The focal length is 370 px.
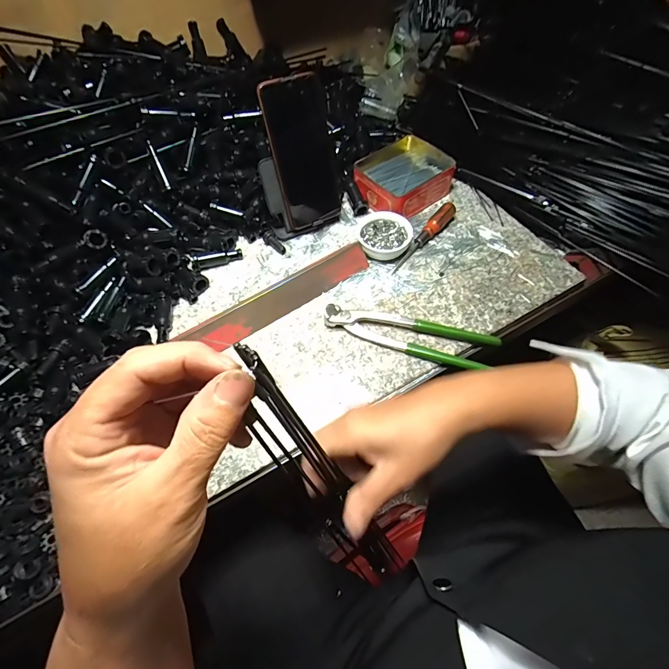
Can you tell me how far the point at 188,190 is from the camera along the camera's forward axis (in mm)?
499

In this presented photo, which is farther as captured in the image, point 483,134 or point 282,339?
point 483,134

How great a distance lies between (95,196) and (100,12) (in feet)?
0.839

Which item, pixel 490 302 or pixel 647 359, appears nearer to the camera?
pixel 490 302

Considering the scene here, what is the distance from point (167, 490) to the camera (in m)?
0.138

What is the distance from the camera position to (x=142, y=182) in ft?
1.602

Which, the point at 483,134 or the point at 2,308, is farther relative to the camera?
the point at 483,134

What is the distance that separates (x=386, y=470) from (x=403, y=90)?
75.0 centimetres

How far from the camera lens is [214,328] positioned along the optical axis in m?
0.416

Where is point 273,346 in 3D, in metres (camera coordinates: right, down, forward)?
(-0.072, 0.014, 0.428)

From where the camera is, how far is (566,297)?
48.1cm

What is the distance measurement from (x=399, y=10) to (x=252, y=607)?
3.052ft

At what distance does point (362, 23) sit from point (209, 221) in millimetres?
479

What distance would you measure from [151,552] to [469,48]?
0.842 meters

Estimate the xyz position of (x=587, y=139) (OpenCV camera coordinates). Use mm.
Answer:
(342, -264, 496)

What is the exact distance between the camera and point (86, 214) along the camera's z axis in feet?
1.495

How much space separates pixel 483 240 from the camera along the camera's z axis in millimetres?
515

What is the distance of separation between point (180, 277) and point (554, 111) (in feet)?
1.922

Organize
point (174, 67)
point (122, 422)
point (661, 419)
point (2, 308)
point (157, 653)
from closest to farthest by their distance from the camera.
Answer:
point (122, 422), point (157, 653), point (661, 419), point (2, 308), point (174, 67)

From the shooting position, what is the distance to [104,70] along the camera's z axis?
47.1 cm

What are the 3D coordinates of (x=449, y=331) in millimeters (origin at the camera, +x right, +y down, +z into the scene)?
(132, -3, 421)

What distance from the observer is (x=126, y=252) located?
47.6 cm

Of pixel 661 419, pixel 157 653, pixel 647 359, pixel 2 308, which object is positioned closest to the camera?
pixel 157 653
